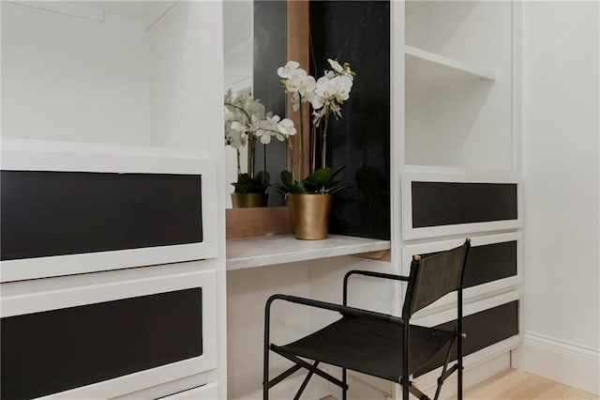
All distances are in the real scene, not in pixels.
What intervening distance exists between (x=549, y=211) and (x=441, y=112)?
2.32ft

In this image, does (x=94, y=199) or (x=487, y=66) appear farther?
(x=487, y=66)

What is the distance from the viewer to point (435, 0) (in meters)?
2.24

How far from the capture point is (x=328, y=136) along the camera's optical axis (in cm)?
176

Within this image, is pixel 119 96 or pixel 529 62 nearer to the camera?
pixel 119 96

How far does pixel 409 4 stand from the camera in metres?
2.22

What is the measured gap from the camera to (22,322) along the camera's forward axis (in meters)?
0.85

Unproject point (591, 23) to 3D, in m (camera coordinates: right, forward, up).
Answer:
(1.18, 1.76, 0.72)

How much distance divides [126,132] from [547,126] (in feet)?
5.63

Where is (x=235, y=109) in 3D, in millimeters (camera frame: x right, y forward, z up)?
(-240, 1618, 338)

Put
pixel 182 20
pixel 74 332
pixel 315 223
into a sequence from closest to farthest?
pixel 74 332, pixel 182 20, pixel 315 223

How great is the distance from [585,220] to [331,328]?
1.19 meters

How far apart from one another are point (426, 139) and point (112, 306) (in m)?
1.81

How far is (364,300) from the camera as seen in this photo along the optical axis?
1.60 m

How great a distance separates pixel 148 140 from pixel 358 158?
2.45 feet

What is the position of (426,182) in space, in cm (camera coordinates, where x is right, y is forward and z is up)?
(46, 157, 6)

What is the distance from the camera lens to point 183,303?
1.04 m

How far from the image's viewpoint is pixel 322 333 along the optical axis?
4.43 ft

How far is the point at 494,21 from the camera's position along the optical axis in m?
2.00

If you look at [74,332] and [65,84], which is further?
[65,84]

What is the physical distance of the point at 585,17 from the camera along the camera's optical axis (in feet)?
5.82

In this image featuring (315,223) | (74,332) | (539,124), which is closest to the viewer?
(74,332)

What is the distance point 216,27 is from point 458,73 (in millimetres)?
1213
